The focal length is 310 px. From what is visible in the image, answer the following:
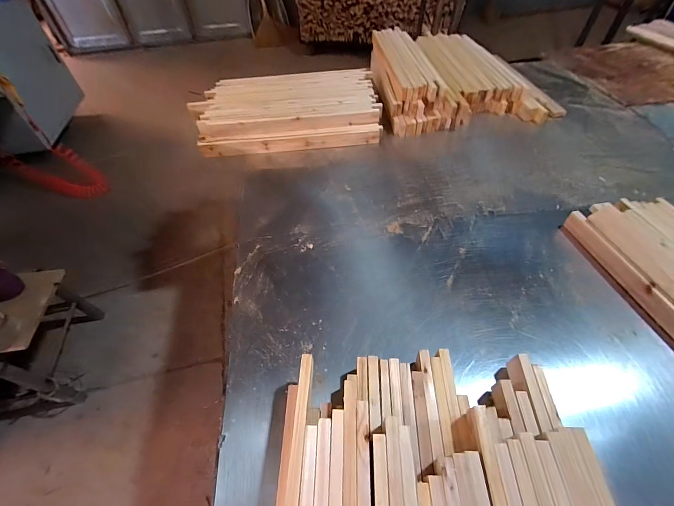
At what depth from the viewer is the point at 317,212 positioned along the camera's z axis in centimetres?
72.7

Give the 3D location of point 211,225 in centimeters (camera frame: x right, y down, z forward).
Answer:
(-71.2, -15.6, 177.0)

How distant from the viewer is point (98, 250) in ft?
5.649

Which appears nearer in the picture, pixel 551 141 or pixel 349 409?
pixel 349 409

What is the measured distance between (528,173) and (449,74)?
41.8 cm

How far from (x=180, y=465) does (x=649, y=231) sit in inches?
54.34

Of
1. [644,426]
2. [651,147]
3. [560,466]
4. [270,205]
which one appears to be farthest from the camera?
[651,147]

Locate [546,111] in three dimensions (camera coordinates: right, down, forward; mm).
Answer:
(605, -407, 902)

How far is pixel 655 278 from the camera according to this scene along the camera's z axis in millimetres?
527

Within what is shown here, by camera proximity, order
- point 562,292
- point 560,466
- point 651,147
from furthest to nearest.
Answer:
point 651,147 > point 562,292 > point 560,466

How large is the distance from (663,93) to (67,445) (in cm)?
220.5

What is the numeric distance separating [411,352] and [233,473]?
0.306m

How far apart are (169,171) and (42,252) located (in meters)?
0.795

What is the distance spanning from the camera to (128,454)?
996 mm

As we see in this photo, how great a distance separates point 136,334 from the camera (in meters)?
1.278

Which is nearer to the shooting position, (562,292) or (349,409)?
(349,409)

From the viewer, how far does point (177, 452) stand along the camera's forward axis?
1023 mm

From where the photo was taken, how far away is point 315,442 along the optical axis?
36.3 cm

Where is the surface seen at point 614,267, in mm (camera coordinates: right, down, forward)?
(518, 27, 584)

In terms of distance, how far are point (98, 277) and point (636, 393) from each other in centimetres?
211.6

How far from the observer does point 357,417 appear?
376mm

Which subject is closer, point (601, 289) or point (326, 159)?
point (601, 289)

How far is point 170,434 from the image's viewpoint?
104.4 cm
